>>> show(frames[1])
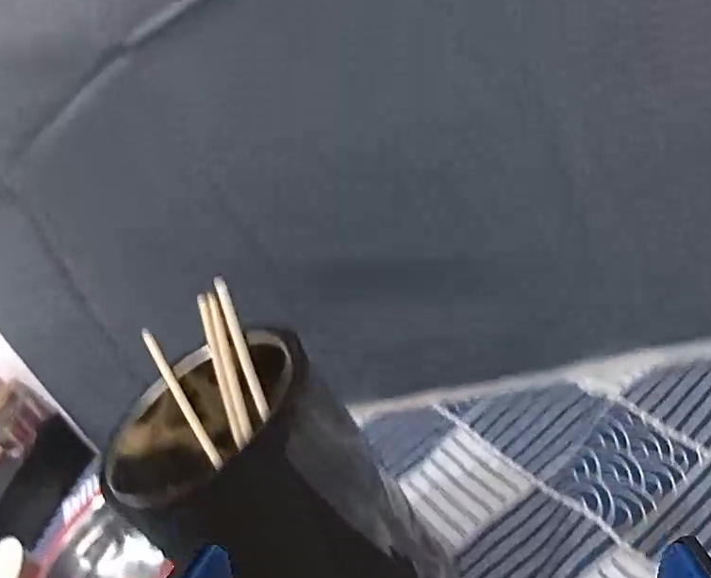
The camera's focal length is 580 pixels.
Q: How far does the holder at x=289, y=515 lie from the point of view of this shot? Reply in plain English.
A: It's 202 millimetres away.
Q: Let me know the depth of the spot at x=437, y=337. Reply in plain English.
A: The camera is 390 millimetres from the spot at x=437, y=337.
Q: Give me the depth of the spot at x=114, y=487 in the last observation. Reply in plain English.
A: About 220 millimetres.
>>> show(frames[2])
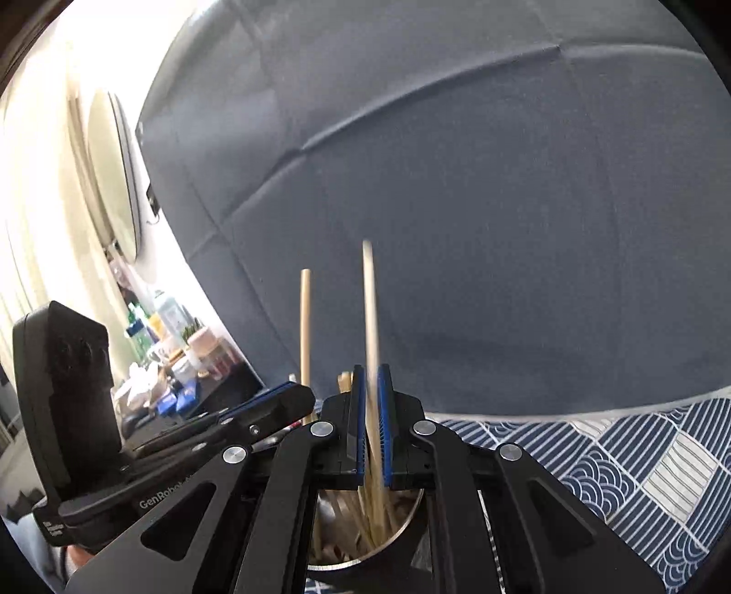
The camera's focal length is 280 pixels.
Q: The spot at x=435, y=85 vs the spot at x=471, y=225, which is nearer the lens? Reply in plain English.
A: The spot at x=435, y=85, I think.
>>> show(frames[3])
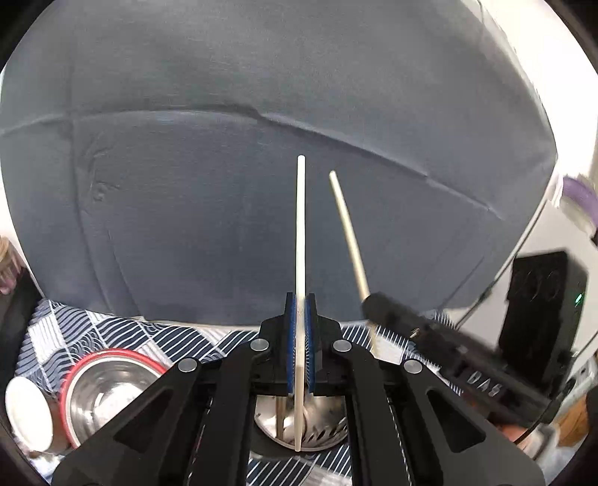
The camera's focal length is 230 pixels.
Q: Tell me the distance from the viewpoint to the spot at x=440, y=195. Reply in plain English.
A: Looks like 273 millimetres.
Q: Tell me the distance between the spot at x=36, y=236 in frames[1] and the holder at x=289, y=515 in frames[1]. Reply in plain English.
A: 379 millimetres or so.
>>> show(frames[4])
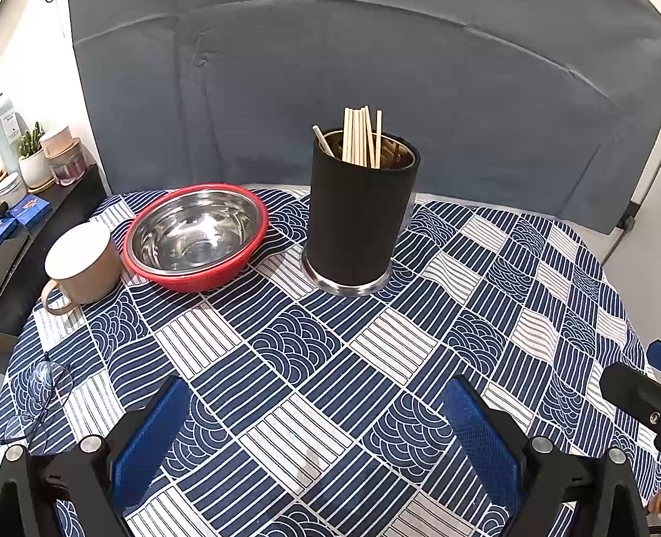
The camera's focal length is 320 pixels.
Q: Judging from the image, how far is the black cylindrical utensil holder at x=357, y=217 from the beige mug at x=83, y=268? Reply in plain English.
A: Just about 307 millimetres.
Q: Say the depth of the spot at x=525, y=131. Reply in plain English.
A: 437 millimetres from the camera.
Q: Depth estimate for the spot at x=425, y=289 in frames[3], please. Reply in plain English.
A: It's 432 millimetres away.
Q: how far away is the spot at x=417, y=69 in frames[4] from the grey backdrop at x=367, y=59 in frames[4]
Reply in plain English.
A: I'd say 74 millimetres.
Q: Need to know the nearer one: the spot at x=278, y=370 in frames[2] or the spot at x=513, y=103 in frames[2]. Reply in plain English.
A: Closer: the spot at x=513, y=103 in frames[2]
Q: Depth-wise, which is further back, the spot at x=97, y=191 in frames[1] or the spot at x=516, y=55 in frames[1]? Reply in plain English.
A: The spot at x=97, y=191 in frames[1] is the farther one.
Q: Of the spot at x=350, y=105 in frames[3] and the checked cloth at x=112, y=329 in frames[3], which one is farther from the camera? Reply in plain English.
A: Farther: the checked cloth at x=112, y=329 in frames[3]
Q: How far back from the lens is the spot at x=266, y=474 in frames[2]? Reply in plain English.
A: 64 millimetres.
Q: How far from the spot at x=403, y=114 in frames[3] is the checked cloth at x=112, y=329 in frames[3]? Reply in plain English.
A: Around 488 millimetres.
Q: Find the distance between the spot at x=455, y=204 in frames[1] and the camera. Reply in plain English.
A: It's roughly 329 millimetres from the lens.
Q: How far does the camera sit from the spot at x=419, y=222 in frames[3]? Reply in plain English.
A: Estimated at 295 millimetres.
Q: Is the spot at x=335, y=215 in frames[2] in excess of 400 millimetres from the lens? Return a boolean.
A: False
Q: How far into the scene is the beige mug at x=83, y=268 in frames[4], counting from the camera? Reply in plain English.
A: 274 millimetres, roughly.
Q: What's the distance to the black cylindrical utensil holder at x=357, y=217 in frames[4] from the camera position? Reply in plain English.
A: 308 millimetres or so.
